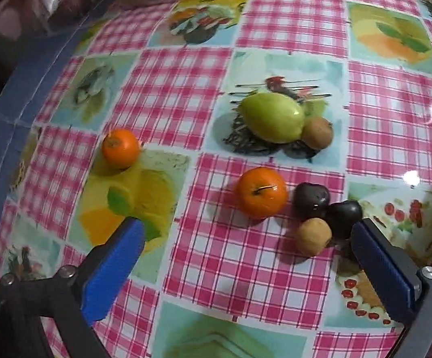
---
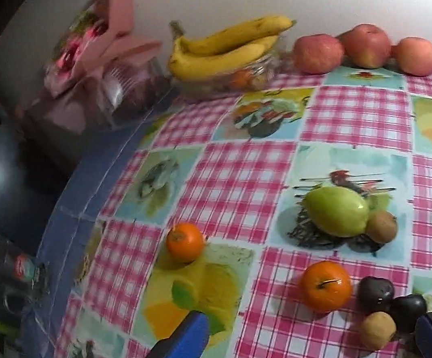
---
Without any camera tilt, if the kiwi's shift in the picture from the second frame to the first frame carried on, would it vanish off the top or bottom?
top
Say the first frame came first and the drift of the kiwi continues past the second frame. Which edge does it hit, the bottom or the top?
the bottom
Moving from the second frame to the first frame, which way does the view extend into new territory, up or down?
down
